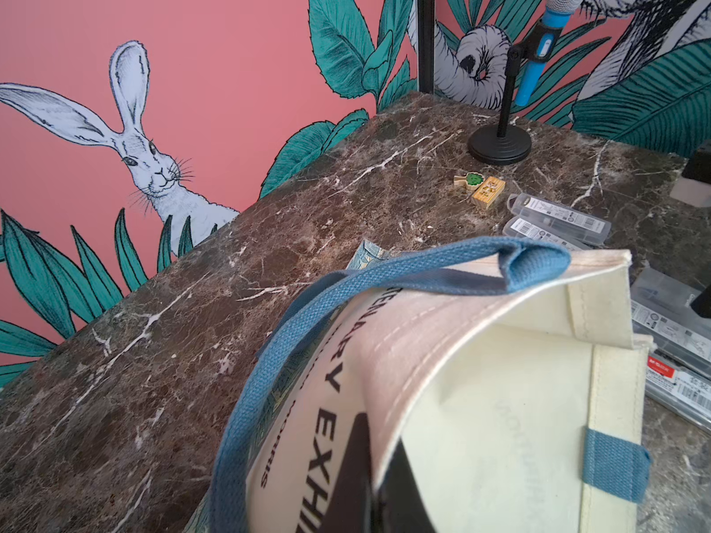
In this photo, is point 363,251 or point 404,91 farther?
point 404,91

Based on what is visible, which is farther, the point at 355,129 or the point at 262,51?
the point at 355,129

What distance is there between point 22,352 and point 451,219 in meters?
0.672

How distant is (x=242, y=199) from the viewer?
23.68 inches

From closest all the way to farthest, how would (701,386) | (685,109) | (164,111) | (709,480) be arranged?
(709,480), (701,386), (164,111), (685,109)

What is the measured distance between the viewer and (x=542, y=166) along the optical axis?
524 mm

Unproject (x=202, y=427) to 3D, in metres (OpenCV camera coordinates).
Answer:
(-0.180, 0.180, 0.374)

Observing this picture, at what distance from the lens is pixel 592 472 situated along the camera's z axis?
181 millimetres

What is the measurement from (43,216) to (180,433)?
0.324 metres

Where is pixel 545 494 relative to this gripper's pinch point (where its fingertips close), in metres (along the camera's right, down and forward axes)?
(0.114, 0.087, 0.088)

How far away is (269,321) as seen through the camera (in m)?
0.443

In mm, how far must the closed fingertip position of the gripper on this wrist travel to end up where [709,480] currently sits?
373

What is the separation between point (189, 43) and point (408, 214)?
1.318 feet

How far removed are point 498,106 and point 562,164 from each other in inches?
12.23

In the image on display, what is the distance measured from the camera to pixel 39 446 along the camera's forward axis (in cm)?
40.5

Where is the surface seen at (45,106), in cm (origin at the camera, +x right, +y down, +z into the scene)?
(-36.9, -17.9, 37.6)

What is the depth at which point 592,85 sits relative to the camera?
0.578 meters

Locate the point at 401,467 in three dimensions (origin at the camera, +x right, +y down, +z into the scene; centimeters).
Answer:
(1.1, 4.5, 7.1)

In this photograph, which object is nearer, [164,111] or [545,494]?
[545,494]

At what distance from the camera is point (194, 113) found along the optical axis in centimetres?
48.1

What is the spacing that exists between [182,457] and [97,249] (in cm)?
32.1

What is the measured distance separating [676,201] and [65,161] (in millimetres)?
875

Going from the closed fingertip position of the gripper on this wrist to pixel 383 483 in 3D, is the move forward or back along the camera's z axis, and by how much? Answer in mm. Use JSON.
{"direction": "back", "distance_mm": 28}

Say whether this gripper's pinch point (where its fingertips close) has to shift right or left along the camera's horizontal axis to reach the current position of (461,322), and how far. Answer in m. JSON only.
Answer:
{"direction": "right", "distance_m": 0.025}

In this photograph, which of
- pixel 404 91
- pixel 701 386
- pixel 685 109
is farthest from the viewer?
pixel 404 91

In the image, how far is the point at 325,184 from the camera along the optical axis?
2.002ft

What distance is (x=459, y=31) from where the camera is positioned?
2.350 feet
